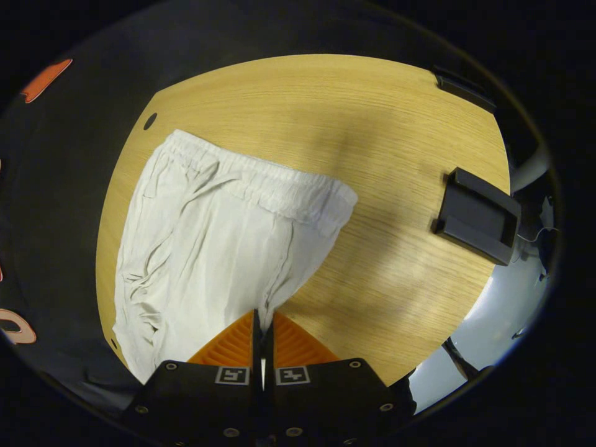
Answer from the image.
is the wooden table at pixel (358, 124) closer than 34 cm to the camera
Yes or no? Yes.
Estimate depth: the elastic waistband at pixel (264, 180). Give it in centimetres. The elastic waistband at pixel (264, 180) sits about 17.6 cm away.
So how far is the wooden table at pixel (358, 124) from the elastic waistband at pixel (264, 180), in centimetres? Best guess: 11.2 cm.
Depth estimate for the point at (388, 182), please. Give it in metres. Close to 0.150 m.
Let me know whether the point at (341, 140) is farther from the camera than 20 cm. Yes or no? No.
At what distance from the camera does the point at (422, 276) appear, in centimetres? The camera is 13.1 cm from the point at (422, 276).
